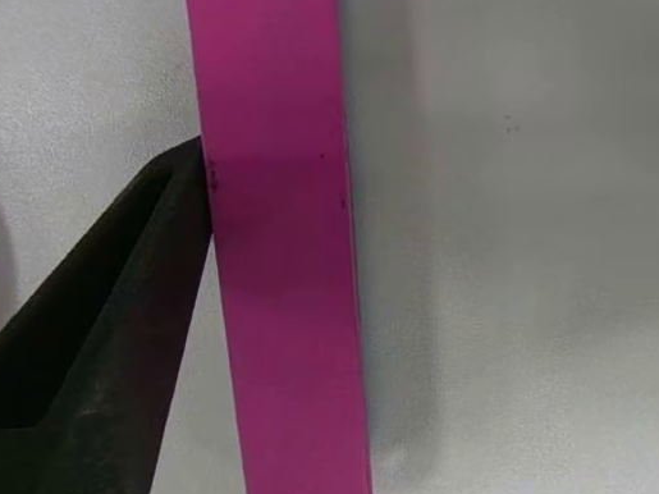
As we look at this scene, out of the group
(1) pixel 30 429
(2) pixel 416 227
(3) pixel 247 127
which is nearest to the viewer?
(1) pixel 30 429

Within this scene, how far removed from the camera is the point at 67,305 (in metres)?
0.095

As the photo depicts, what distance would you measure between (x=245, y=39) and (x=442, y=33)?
3.0cm

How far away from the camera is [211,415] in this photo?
153mm

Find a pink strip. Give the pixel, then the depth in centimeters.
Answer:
(271,167), 11.4 centimeters

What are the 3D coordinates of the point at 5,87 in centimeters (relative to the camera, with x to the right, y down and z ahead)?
(-4.9, -2.5, 13.7)

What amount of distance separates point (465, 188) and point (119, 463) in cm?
6.4

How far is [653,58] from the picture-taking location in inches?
4.54

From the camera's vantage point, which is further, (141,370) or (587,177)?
(587,177)

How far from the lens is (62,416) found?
0.081 metres

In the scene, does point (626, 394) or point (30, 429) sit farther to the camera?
point (626, 394)

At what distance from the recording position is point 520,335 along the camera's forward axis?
0.136 metres

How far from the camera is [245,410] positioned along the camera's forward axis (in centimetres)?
12.9

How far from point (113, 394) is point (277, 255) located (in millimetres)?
35

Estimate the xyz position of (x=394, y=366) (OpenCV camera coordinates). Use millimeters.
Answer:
(12, 20, 142)

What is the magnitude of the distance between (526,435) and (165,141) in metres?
0.078

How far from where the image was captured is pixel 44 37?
0.133 meters

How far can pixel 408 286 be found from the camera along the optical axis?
0.136 m
